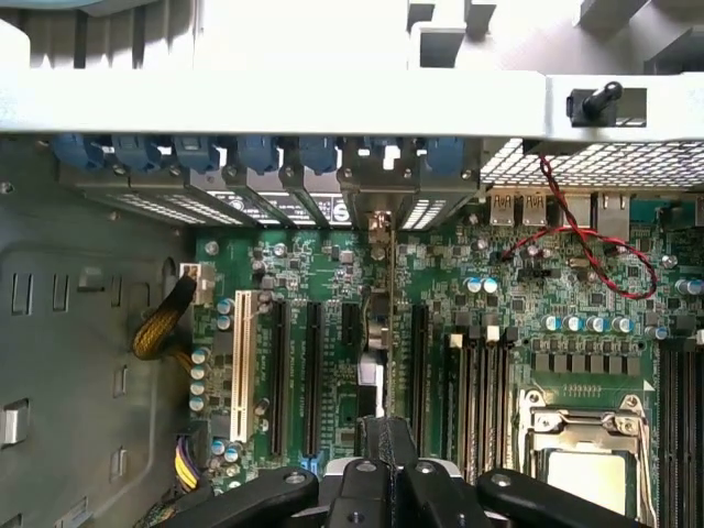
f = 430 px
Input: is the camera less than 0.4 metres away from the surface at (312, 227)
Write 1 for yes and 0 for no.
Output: 1
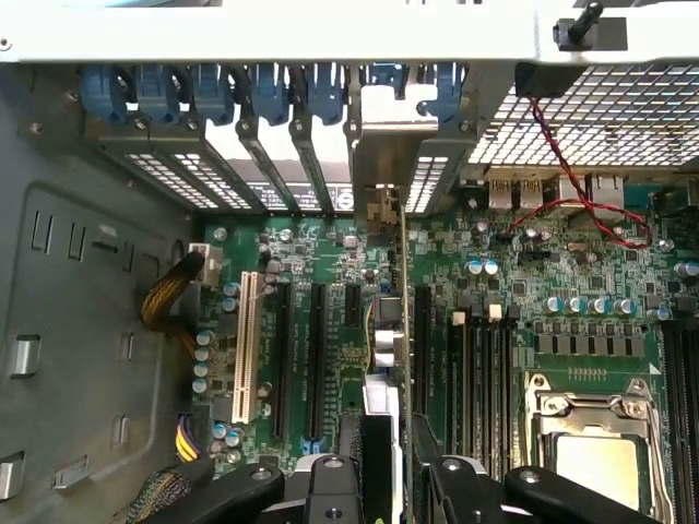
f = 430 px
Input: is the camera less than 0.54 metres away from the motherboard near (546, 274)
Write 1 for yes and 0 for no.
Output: 1
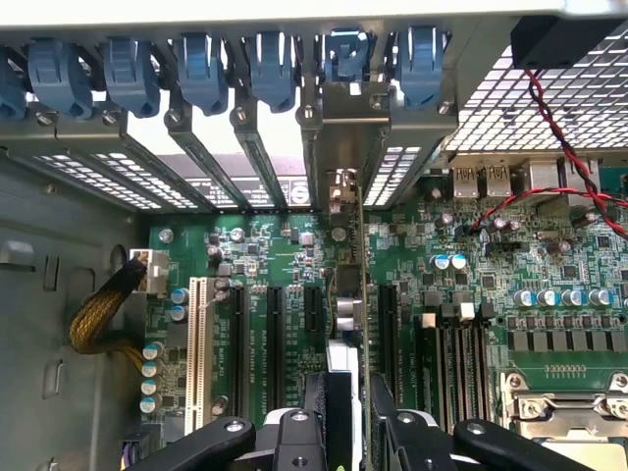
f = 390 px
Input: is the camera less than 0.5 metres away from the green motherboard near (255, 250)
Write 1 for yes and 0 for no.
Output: 1
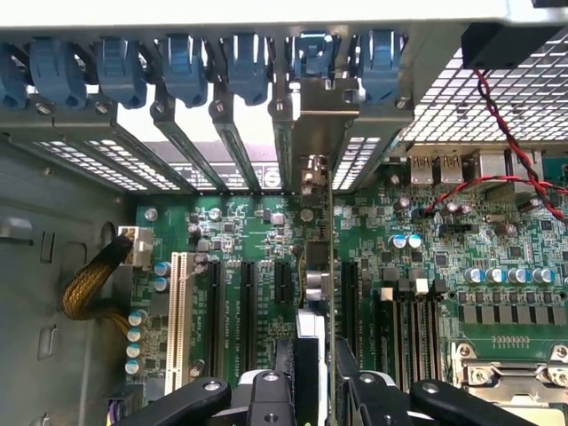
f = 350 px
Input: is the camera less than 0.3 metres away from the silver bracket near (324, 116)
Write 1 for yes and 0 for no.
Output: 1
